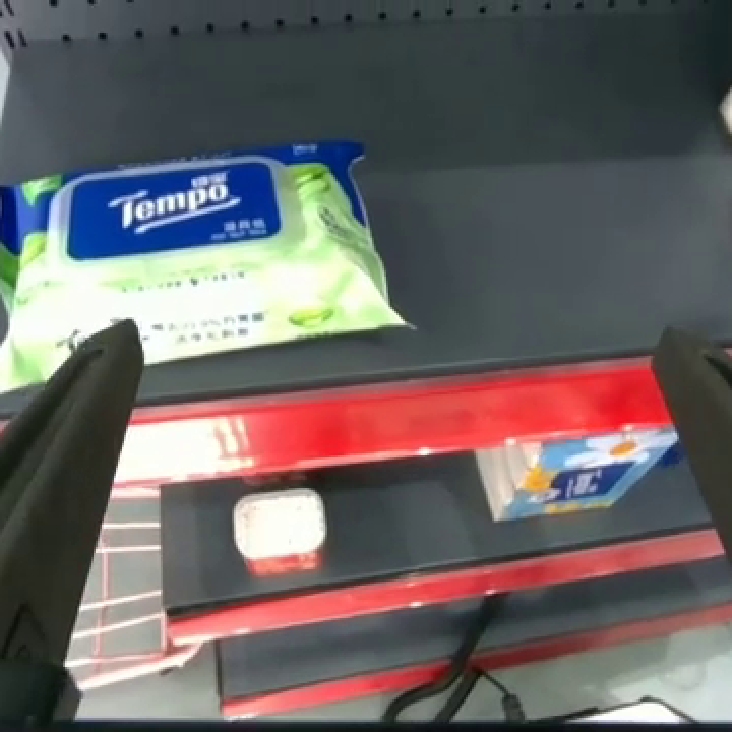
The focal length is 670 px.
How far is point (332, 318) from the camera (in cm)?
31.7
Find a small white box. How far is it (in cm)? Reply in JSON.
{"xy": [277, 523], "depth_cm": 65.3}
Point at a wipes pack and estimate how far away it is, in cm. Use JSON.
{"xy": [192, 257], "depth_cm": 29.8}
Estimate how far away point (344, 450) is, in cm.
34.4
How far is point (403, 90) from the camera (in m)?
0.455
